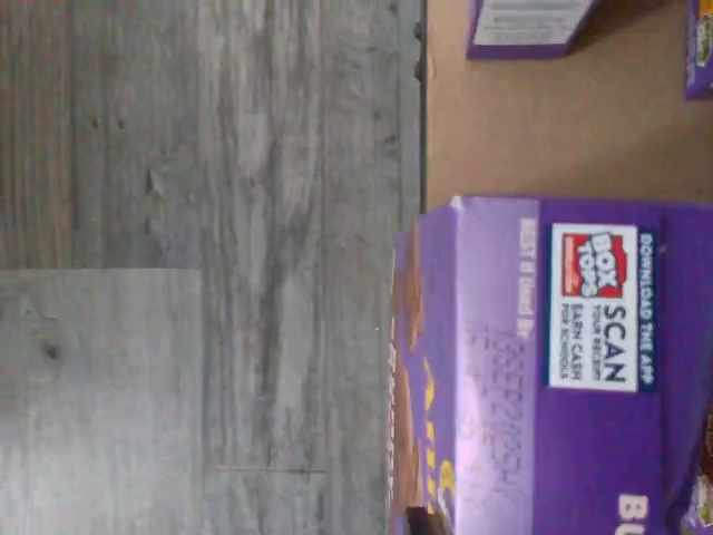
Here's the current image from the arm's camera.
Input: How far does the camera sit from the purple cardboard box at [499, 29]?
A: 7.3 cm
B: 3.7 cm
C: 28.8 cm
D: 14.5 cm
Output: C: 28.8 cm
